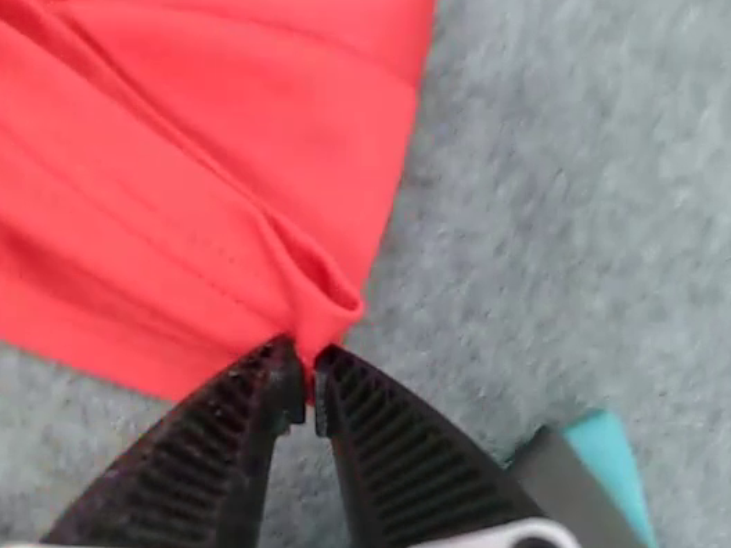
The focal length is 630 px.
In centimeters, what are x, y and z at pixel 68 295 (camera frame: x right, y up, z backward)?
(-7.5, -0.5, -15.7)

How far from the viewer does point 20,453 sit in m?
0.172

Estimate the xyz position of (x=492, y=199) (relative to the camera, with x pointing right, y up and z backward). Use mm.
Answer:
(44, 26, -218)

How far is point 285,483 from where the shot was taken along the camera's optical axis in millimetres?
205

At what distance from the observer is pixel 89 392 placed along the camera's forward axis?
17.7 cm

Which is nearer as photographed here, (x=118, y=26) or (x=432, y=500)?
(x=432, y=500)

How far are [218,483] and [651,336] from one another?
208 millimetres

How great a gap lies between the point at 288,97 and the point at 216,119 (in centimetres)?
1.9

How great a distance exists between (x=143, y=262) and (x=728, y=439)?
254 mm

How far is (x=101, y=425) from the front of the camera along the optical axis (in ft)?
0.590

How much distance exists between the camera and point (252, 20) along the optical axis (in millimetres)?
164

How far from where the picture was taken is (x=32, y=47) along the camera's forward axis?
5.68 inches

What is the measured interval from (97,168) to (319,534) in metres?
0.138

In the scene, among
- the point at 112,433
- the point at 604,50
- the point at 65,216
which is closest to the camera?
the point at 65,216

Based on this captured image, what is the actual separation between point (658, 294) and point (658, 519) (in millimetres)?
96

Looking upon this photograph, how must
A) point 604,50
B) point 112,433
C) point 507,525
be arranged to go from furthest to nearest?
point 604,50, point 112,433, point 507,525

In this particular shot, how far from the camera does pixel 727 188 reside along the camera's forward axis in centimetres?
25.7

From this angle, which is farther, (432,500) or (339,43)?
(339,43)

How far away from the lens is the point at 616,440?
24.1 cm

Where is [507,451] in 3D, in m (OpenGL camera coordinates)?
(0.052, -0.066, -0.235)

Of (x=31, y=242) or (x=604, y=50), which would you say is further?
(x=604, y=50)

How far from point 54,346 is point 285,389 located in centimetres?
7.4

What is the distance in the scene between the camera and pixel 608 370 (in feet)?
0.807
